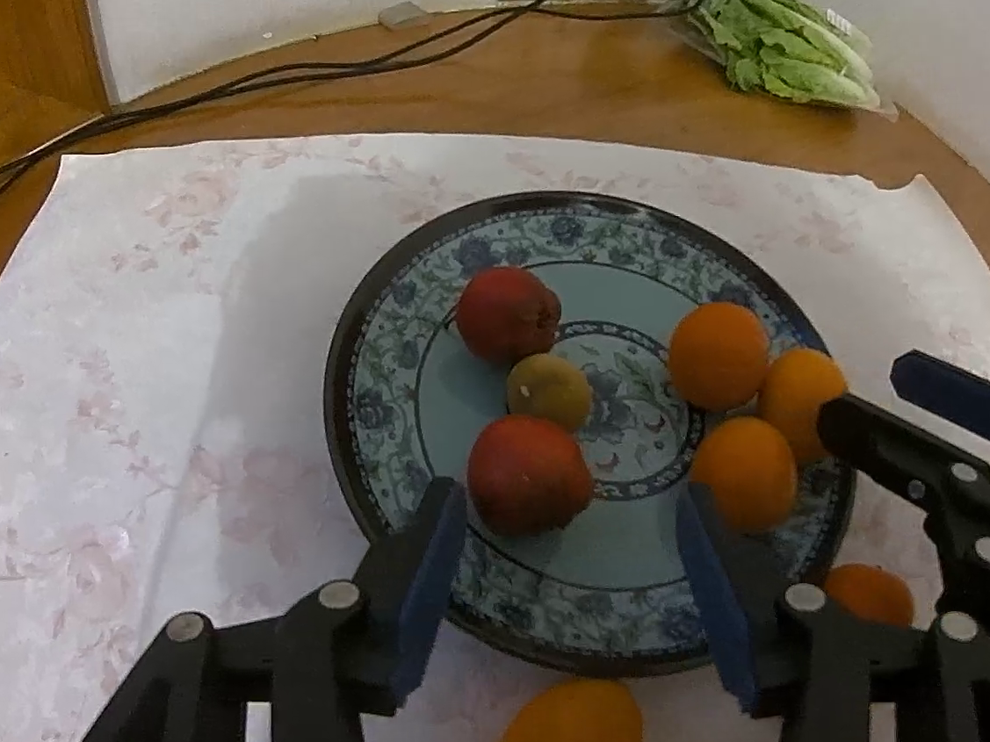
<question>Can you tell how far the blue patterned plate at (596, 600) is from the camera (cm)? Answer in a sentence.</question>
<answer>The distance between the lens and the blue patterned plate at (596, 600) is 13.4 centimetres.</answer>
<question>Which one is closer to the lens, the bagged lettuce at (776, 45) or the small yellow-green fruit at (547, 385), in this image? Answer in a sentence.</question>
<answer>Looking at the bagged lettuce at (776, 45) and the small yellow-green fruit at (547, 385), the camera sits closer to the small yellow-green fruit.</answer>
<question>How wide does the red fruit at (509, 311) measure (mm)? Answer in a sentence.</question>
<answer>Side to side, the width of the red fruit at (509, 311) is about 30 millimetres.</answer>
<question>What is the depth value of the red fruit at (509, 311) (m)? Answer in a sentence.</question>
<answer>Measured from the camera, the red fruit at (509, 311) is 0.156 metres away.</answer>
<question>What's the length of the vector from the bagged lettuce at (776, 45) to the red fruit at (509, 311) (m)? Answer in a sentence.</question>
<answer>The actual distance between the bagged lettuce at (776, 45) and the red fruit at (509, 311) is close to 0.393 metres.</answer>
